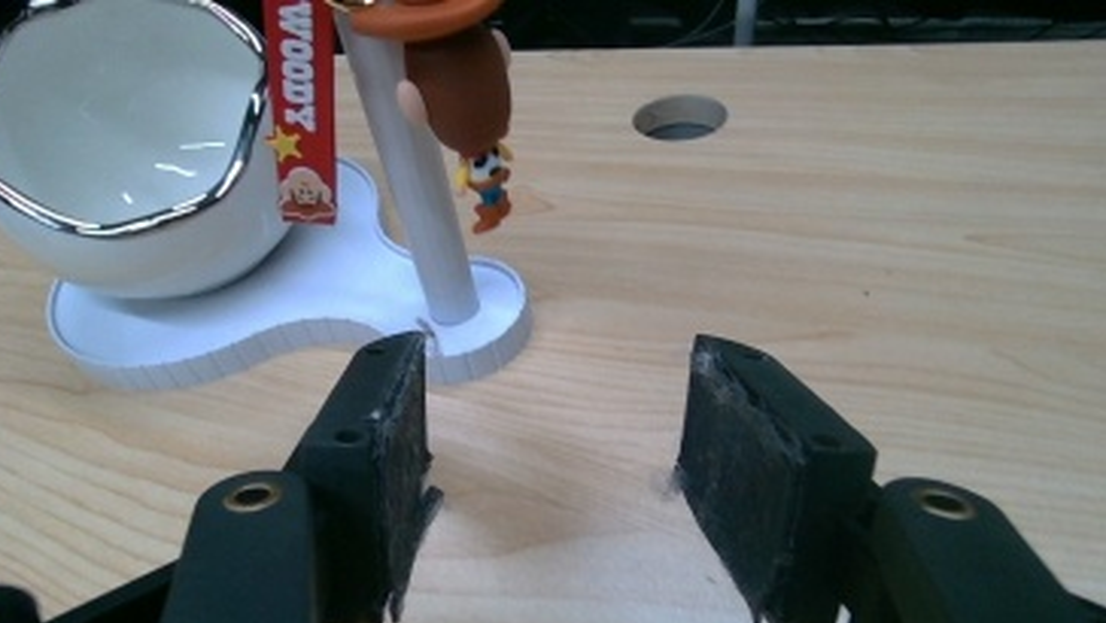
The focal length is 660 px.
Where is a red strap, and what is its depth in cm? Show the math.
Position in the image: (302, 104)
Endpoints: (274, 113), (332, 111)
Size in the image = √((332 - 274)² + (113 - 111)²) = 58 px
Physical size ≈ 1.6 cm
Distance = focal length · physical size / size in the image = 660 · 1.6 / 58 = 18.2 cm
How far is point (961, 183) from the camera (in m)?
0.280
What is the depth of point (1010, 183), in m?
0.275
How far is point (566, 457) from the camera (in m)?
0.221
